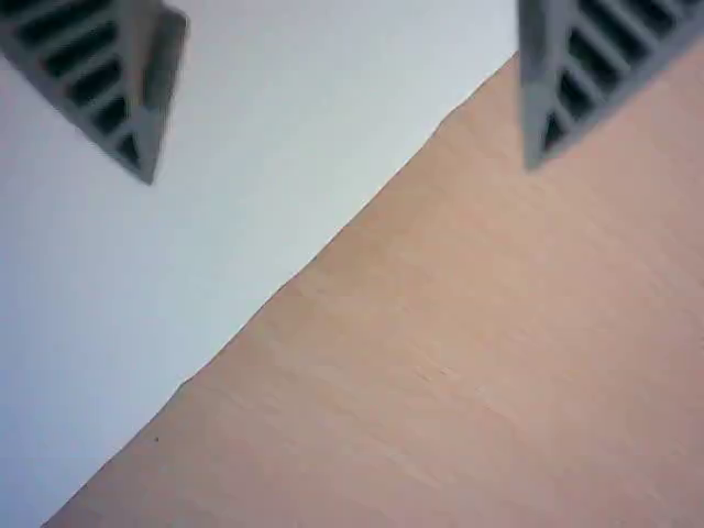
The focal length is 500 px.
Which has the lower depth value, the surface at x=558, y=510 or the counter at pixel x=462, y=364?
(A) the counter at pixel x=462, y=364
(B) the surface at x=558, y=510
B
